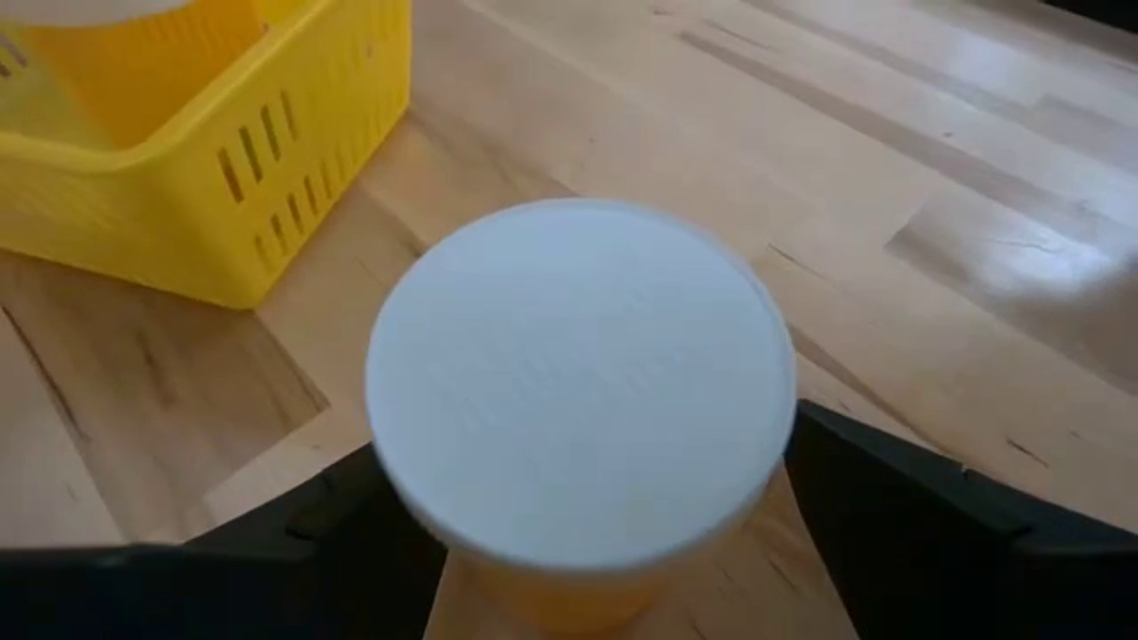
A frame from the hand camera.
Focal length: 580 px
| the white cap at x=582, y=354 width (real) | 5.1 cm |
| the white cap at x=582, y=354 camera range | 7.0 cm |
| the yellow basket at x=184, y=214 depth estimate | 10.4 cm |
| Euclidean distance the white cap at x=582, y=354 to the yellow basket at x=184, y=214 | 8.3 cm |
